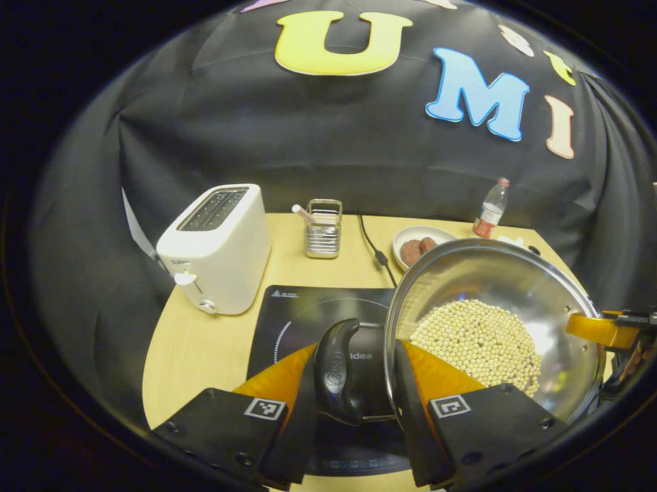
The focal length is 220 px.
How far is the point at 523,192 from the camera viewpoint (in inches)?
21.18

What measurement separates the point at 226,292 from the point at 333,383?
284 mm

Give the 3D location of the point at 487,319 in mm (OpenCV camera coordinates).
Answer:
(190, 102, 198)

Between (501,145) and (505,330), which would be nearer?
(505,330)

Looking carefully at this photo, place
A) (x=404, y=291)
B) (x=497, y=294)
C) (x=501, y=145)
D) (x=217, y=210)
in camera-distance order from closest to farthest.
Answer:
(x=404, y=291) → (x=497, y=294) → (x=217, y=210) → (x=501, y=145)

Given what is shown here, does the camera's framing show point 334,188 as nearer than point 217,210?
No

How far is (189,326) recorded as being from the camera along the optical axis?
33.7cm

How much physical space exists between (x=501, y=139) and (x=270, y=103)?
67.7cm

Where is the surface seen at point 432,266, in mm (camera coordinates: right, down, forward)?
(98, 22, 189)

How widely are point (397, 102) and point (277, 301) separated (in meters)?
0.581

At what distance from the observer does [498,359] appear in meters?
0.153

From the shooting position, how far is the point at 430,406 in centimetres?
5.9

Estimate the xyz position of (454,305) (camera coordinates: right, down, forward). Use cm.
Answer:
(14.8, 8.1, 21.9)

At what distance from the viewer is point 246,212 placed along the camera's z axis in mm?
358

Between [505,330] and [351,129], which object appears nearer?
[505,330]

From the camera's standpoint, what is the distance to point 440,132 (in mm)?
466

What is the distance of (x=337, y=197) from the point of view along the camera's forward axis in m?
0.629

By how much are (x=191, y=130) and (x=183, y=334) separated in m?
0.569

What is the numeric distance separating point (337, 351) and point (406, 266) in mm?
388

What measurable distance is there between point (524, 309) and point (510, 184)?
0.608 m

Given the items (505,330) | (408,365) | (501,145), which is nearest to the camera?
(408,365)

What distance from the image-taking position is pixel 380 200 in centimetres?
63.2

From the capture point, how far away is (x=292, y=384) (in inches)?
3.58
